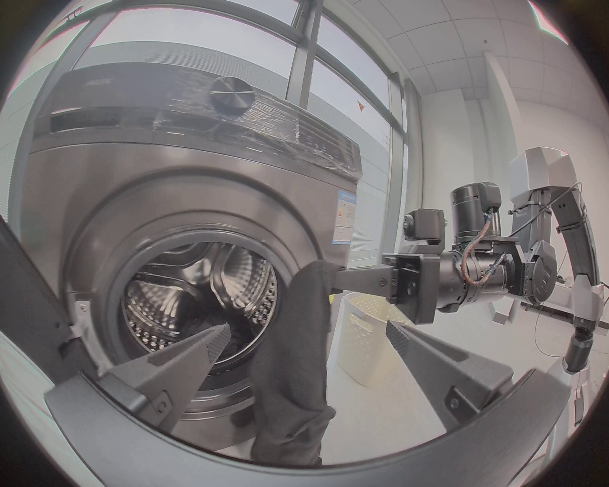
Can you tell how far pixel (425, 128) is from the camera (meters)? 1.72 m
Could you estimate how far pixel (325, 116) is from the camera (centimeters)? 104 cm
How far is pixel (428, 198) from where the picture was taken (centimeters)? 182 cm
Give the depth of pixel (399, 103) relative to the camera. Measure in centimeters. 164 cm
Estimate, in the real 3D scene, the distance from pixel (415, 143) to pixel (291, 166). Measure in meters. 2.41 m
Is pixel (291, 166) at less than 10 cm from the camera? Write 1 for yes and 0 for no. 0
